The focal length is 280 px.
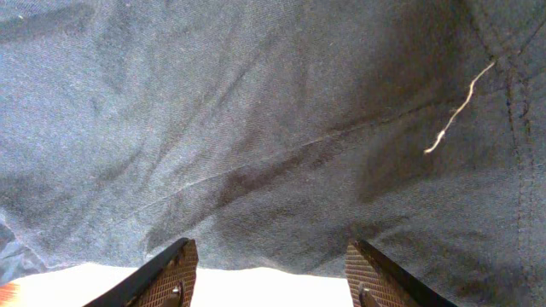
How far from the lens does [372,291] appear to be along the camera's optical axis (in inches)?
2.89

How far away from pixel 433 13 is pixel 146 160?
0.443 ft

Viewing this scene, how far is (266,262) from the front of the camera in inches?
5.82

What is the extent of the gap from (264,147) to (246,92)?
0.024 m

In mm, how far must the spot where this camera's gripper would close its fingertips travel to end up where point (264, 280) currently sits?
70

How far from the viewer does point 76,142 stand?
15.1cm

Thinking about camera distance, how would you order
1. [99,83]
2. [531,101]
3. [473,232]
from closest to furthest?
[531,101], [473,232], [99,83]

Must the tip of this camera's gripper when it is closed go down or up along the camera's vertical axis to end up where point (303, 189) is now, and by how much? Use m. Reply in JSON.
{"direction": "up", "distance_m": 0.018}

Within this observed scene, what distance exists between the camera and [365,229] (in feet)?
0.395

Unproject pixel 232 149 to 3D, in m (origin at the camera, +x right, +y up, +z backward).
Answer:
(-0.017, 0.001, -0.124)

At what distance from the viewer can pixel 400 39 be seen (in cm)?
8.7

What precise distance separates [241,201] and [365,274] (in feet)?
0.233

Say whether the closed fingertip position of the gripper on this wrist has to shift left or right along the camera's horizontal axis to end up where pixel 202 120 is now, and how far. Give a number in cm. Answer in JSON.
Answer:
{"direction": "left", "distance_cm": 3.0}

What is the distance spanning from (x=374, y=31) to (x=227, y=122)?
66mm

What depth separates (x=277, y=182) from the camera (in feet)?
0.406

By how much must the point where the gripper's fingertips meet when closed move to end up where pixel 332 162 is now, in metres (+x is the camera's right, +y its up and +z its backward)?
(0.025, 0.031, -0.017)

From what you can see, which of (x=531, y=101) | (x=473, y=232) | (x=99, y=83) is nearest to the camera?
(x=531, y=101)

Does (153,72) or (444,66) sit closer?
(444,66)

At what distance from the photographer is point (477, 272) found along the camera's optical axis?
113mm

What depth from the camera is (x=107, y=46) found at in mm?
121

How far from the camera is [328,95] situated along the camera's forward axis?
0.101m

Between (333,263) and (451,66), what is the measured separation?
9.8 centimetres

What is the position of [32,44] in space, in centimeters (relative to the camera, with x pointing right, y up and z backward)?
(-11.6, 5.3, -13.4)

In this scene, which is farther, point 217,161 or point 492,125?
point 217,161

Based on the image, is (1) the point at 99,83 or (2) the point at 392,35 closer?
(2) the point at 392,35

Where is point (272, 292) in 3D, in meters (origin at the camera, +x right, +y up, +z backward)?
(0.001, -0.079, -0.156)

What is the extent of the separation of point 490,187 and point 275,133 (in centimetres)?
8.0
